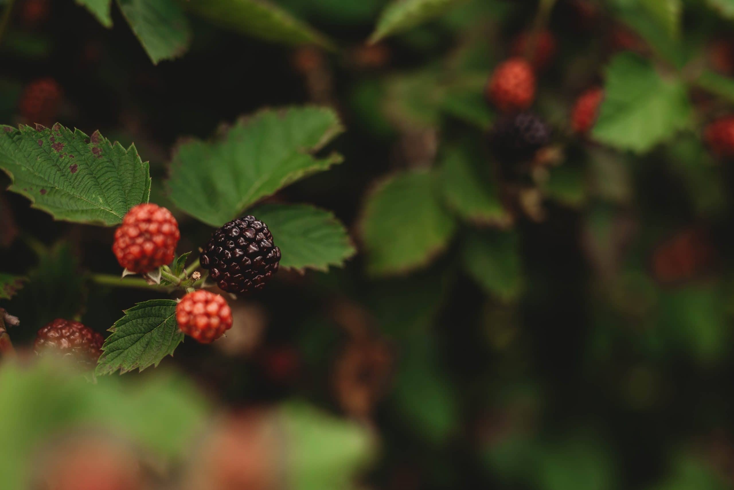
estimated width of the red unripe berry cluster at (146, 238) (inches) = 0.7
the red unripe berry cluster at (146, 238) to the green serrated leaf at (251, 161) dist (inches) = 2.6
